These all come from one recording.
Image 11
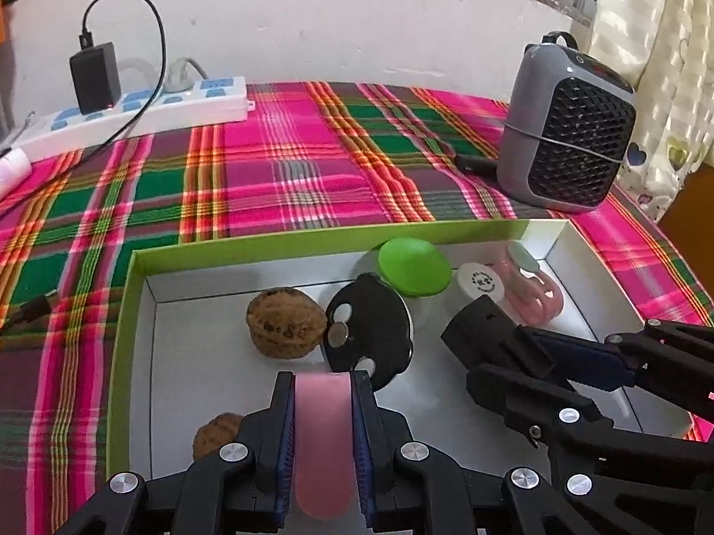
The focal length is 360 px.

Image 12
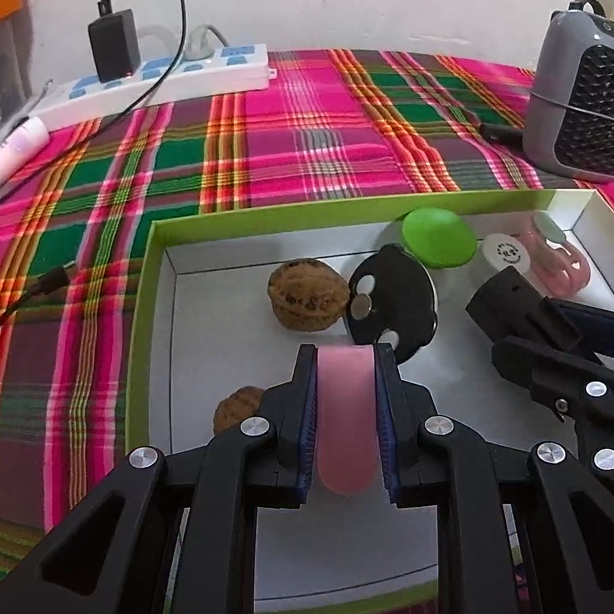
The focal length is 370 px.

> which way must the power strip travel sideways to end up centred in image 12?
Right
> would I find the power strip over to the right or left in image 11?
Left
